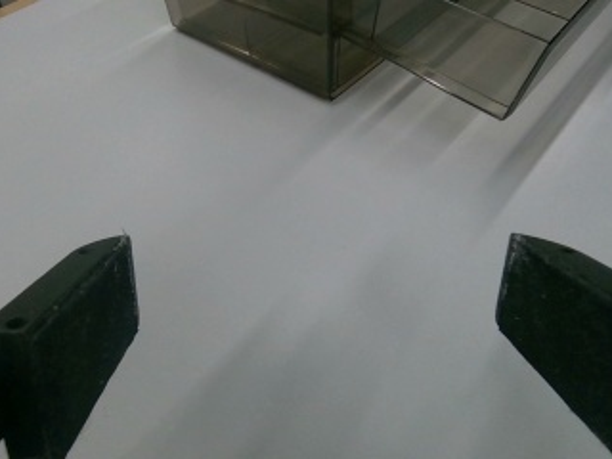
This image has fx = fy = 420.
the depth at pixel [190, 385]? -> 13.1 cm
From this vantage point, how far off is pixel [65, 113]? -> 21.9 cm
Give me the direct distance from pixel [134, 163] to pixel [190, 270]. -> 7.1 cm
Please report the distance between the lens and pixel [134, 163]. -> 19.3 cm
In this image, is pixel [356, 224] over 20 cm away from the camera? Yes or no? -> No
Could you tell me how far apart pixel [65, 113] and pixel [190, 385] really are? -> 17.3 cm
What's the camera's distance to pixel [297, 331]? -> 14.1 cm
